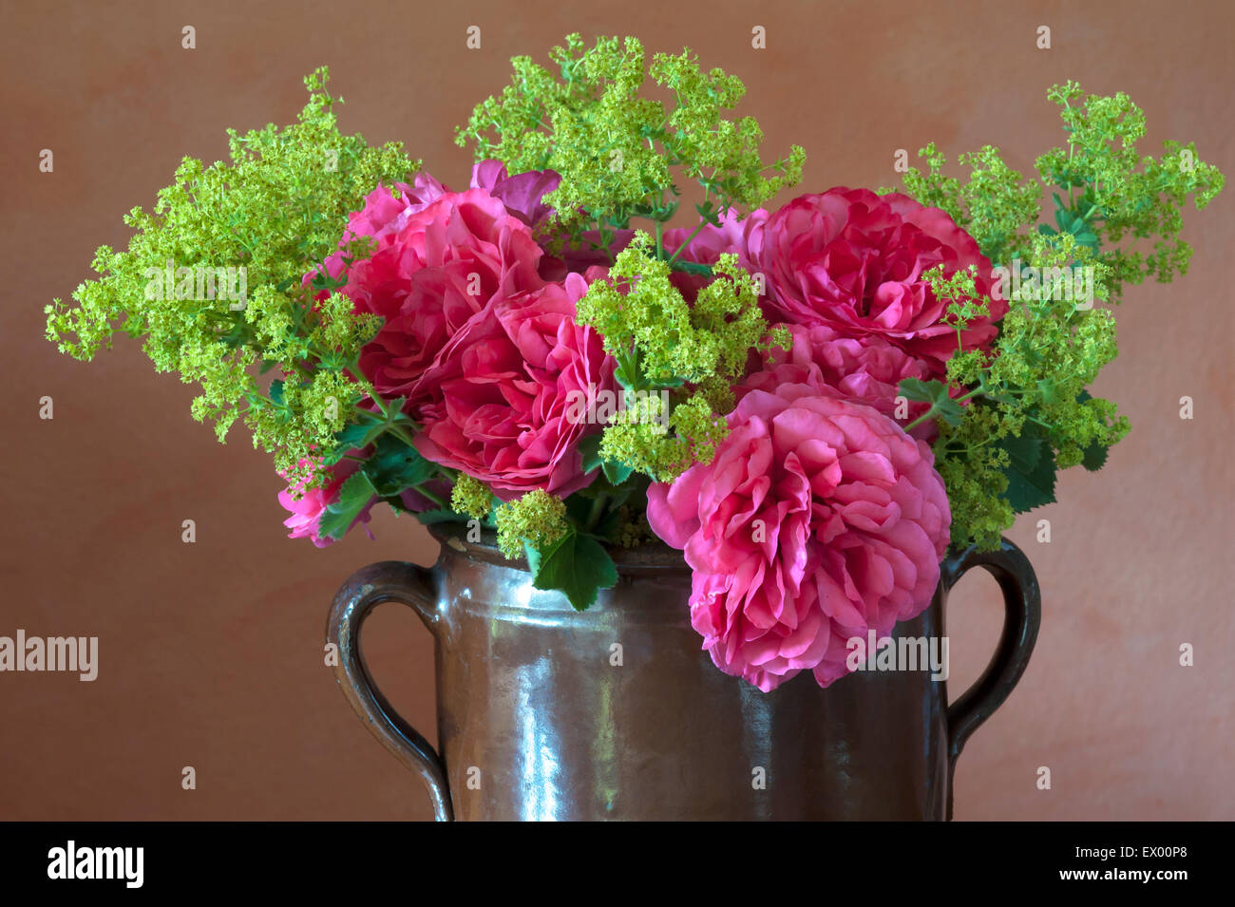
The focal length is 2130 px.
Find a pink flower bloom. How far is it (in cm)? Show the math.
Location: (806, 532)
Endpoints: (721, 668), (880, 413)
Size in pixels = √((880 - 721)² + (668 - 413)²) = 301 px
Real size ≈ 8.9 cm
Depth = focal length · real size / size in pixels = 2130 · 8.9 / 301 = 63.0 cm
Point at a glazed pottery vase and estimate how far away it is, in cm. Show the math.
Location: (658, 700)
Endpoints: (337, 675), (984, 720)
Size in pixels = √((984 - 337)² + (720 - 675)²) = 649 px
Real size ≈ 20.9 cm
Depth = focal length · real size / size in pixels = 2130 · 20.9 / 649 = 68.6 cm
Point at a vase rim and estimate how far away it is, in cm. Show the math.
Location: (618, 556)
Endpoints: (428, 533), (686, 563)
Size in pixels = √((686 - 428)² + (563 - 533)²) = 260 px
Real size ≈ 8.1 cm
Depth = focal length · real size / size in pixels = 2130 · 8.1 / 260 = 66.4 cm
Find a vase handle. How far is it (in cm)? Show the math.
Location: (1007, 650)
Endpoints: (950, 817), (1012, 543)
Size in pixels = √((1012 - 950)² + (817 - 543)²) = 281 px
Real size ≈ 10.0 cm
Depth = focal length · real size / size in pixels = 2130 · 10.0 / 281 = 75.8 cm
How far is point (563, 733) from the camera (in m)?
0.683
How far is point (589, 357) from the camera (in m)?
0.641
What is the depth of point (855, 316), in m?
0.680
